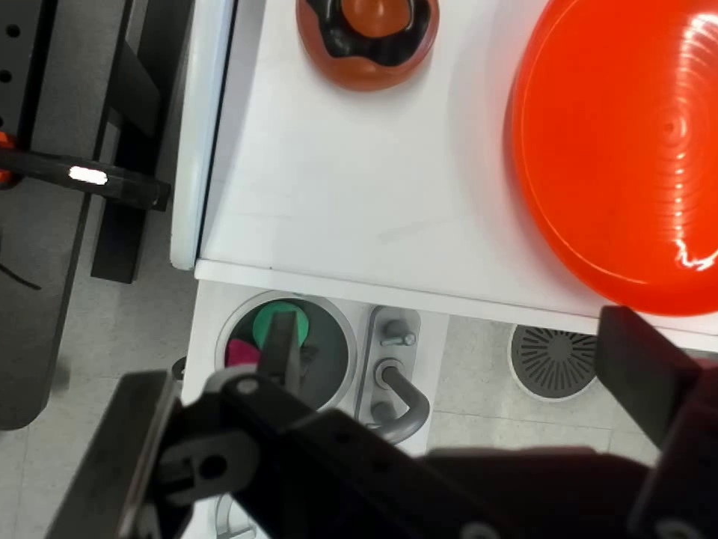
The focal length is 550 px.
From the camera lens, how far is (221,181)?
24.2 cm

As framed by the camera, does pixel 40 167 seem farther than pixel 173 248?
Yes

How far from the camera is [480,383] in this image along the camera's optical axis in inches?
46.41

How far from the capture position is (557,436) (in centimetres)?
122.7

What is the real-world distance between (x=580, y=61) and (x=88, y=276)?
0.95 m

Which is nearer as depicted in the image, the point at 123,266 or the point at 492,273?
the point at 492,273

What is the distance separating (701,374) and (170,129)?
926mm

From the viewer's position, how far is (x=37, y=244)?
1.068 feet

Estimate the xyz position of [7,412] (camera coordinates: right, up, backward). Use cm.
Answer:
(-21.6, -8.8, -33.4)

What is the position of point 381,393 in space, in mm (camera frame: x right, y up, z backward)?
(27, -146, -649)

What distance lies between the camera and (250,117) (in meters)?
0.24

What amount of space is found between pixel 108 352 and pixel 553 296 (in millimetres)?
944

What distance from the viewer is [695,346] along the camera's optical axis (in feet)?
0.98

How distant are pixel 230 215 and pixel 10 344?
0.19m

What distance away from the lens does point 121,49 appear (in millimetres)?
329

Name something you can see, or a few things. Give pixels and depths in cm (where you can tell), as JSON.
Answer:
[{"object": "tulip plush toy", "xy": [241, 352]}, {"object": "brown doughnut", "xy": [369, 34], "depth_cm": 22.0}, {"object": "grey faucet", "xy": [400, 404]}, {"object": "sink", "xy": [351, 352], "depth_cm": 65.2}]

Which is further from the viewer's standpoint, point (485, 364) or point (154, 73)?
point (485, 364)

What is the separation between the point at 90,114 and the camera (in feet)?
1.06
